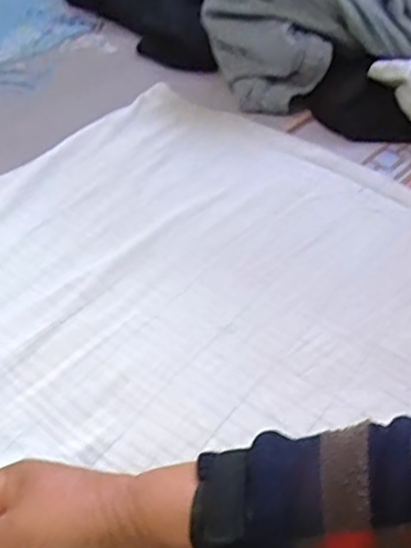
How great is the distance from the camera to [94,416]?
42.2 centimetres

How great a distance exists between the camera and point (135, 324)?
1.579ft

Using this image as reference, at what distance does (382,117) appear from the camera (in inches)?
27.87

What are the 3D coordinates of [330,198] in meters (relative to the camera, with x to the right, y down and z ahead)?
(0.124, -0.074, 0.615)

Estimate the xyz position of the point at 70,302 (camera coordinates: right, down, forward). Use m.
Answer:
(-0.108, 0.024, 0.494)

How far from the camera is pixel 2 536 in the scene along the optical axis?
12.13 inches

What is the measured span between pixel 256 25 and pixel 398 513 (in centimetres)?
58.4

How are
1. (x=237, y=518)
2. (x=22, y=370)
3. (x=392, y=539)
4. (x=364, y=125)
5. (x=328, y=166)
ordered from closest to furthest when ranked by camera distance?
(x=392, y=539), (x=237, y=518), (x=22, y=370), (x=328, y=166), (x=364, y=125)

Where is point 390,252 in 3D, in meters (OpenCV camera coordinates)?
(0.169, -0.019, 0.552)

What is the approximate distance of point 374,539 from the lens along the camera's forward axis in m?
0.26

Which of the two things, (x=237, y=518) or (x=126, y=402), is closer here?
(x=237, y=518)

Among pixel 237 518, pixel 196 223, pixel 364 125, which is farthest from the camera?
pixel 364 125

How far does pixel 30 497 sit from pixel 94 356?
152 mm

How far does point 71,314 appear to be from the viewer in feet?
1.59

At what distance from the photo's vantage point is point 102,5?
0.92m

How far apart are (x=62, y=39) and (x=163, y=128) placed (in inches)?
10.87

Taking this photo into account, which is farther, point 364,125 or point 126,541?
point 364,125

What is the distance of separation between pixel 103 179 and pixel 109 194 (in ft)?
0.09

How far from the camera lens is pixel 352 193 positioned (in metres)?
0.62

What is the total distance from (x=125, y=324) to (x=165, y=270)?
7.1 cm

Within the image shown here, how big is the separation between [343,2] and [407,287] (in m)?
0.36

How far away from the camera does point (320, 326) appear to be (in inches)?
19.13

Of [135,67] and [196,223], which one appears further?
[135,67]
